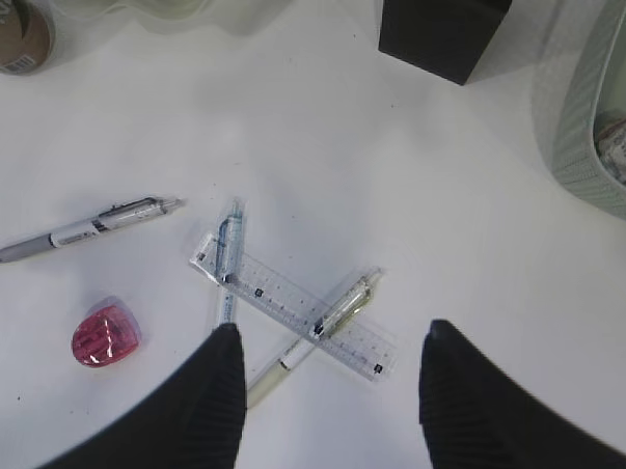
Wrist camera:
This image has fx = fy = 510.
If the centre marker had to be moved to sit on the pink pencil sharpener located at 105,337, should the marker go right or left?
left
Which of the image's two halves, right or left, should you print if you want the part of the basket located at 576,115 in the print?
right
